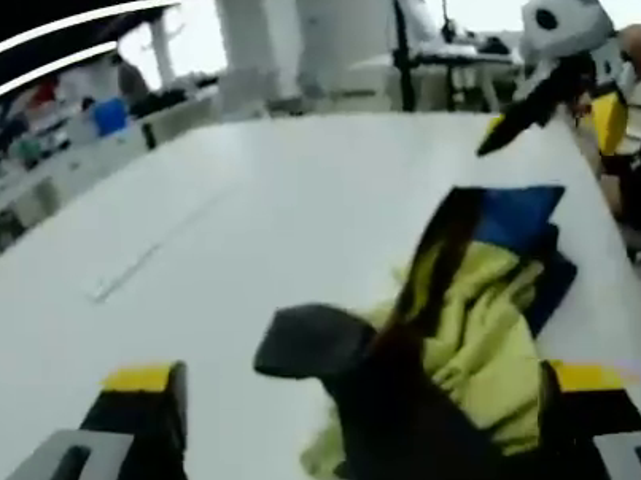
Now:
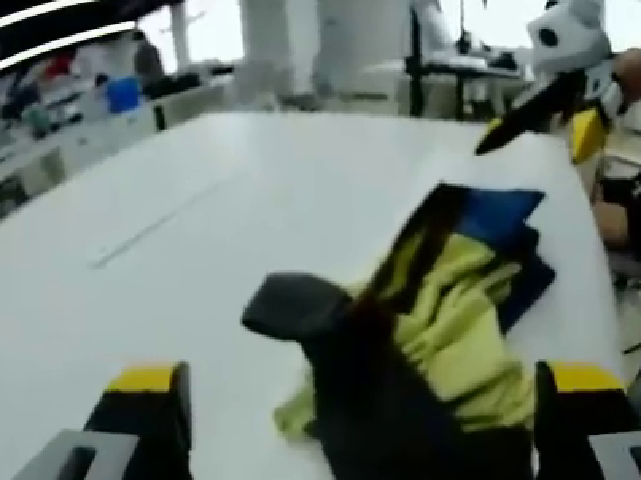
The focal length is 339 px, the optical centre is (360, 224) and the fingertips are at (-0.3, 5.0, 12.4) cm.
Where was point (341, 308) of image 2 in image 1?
[366, 342]
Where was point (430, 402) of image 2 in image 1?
[467, 431]
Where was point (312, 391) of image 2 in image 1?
[339, 430]
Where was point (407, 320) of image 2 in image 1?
[434, 343]
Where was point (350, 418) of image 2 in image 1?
[381, 454]
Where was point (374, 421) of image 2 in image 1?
[411, 459]
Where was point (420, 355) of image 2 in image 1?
[452, 382]
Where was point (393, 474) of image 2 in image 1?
out of view
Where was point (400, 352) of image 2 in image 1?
[430, 381]
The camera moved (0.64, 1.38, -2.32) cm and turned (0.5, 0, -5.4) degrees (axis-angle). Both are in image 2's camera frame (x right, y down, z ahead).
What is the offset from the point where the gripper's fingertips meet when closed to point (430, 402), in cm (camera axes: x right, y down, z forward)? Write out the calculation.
Same point in image 1: (467, 431)
Lens distortion: too large to triangulate
Estimated depth ≈ 16.5 cm
Right of the camera ≈ 3.8 cm
Down from the camera ≈ 9.8 cm
Offset = (right, down, depth) − fingertips = (3.8, 9.8, 16.5) − (-0.3, 5.0, 12.4) = (4.1, 4.8, 4.1) cm
Between the fingers? no
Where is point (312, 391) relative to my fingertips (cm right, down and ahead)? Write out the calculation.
Same point in image 1: (339, 430)
Lens distortion: too large to triangulate
Estimated depth ≈ 19.9 cm
Right of the camera ≈ -3.1 cm
Down from the camera ≈ 10.8 cm
Offset = (right, down, depth) − fingertips = (-3.1, 10.8, 19.9) − (-0.3, 5.0, 12.4) = (-2.8, 5.8, 7.5) cm
Between the fingers? no
